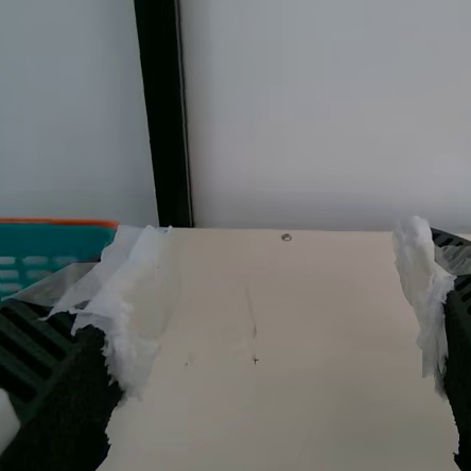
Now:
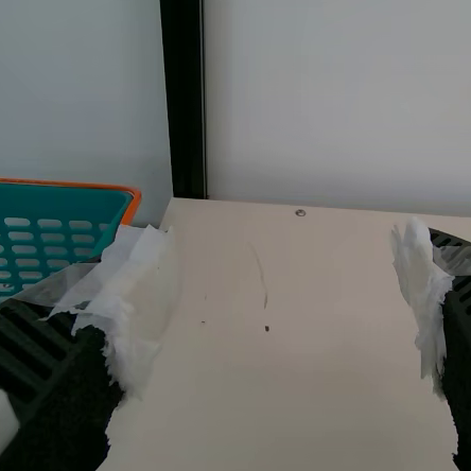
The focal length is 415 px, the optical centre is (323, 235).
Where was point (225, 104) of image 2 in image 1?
[208, 133]
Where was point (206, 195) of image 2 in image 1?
[192, 223]
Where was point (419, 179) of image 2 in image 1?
[403, 198]
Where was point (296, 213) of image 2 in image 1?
[282, 238]
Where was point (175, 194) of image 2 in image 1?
[161, 224]
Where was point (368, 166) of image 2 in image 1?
[352, 187]
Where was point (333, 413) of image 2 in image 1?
[322, 442]
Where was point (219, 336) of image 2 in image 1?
[206, 369]
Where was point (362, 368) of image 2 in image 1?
[350, 394]
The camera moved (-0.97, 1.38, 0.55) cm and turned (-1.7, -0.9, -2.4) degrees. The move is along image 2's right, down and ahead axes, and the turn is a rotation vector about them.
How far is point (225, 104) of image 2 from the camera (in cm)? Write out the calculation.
In image 1: (208, 133)
Lens distortion: small
With the camera's turn undone = (208, 133) rotated by (1.7, 0.9, 2.4) degrees = (219, 116)
Parallax in y = 116 - 104 = 12 px
Pixels from centre = 116 - 235 = -119 px
Depth = (focal length * move down - pixels from centre * move ahead) / parallax = (415 * 1.38 - (-119) * 0.55) / 12 = (572.7 - (-65.45)) / 12 = 638.15 / 12 = 53.2 cm
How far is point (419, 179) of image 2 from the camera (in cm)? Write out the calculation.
In image 1: (403, 198)
Lens distortion: small
With the camera's turn undone = (403, 198) rotated by (1.7, 0.9, 2.4) degrees = (412, 189)
Parallax in y = 189 - 179 = 10 px
Pixels from centre = 189 - 235 = -46 px
Depth = (focal length * move down - pixels from centre * move ahead) / parallax = (415 * 1.38 - (-46) * 0.55) / 10 = (572.7 - (-25.3)) / 10 = 598 / 10 = 59.8 cm
